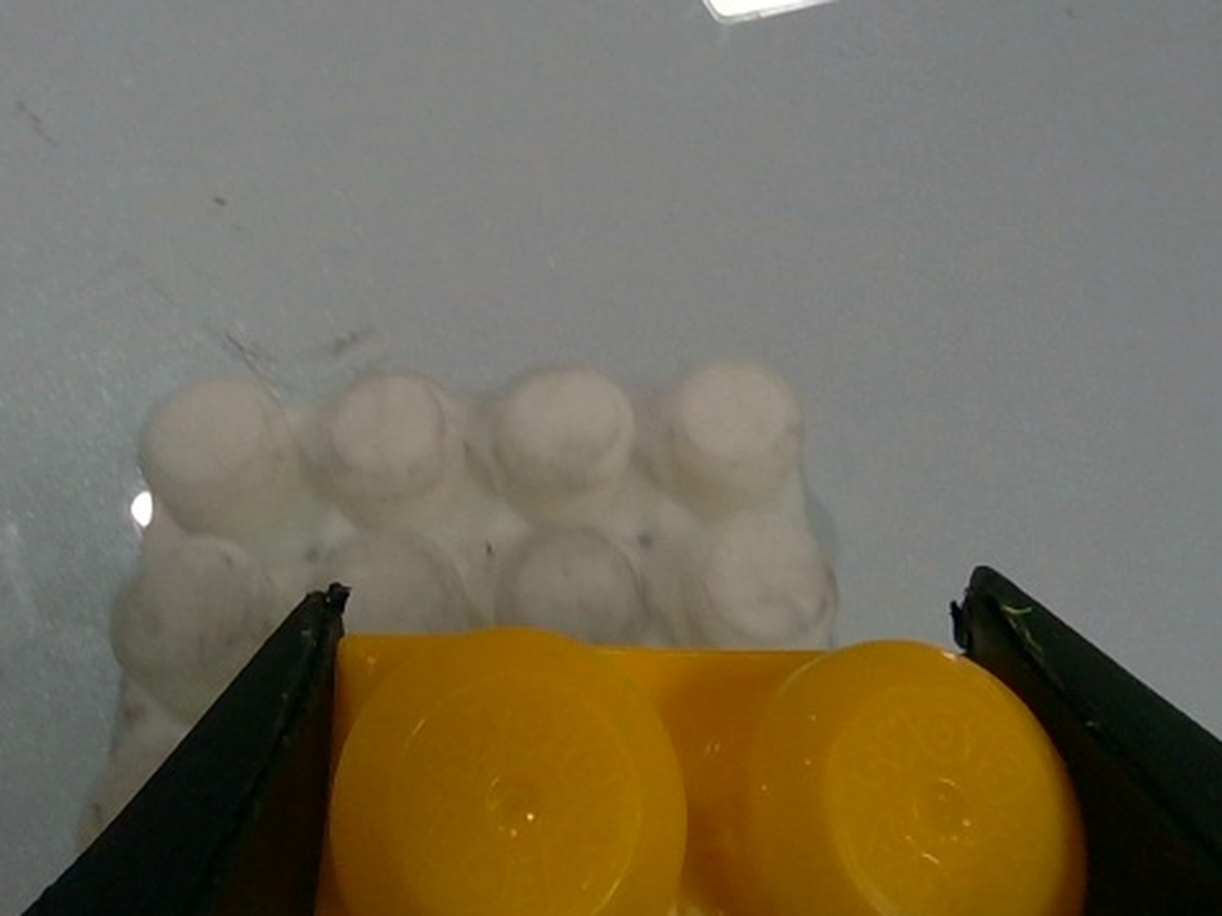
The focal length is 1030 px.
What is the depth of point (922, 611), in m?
0.197
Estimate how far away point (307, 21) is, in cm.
28.6
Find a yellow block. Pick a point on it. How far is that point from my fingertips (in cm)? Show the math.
Where the fingertips would meet: at (617, 581), depth ~ 10.2 cm
Yellow block: at (554, 801), depth ~ 7.4 cm
Ahead = object depth - fingertip depth = 7.4 - 10.2 = -2.8 cm
Right of the fingertips ~ -0.7 cm
Down from the fingertips ~ 1.0 cm
Distance = sqrt(ahead**2 + right**2 + down**2) = sqrt((-2.8)**2 + (-0.7)**2 + 1.0**2) = 3.1 cm
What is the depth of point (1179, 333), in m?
0.234
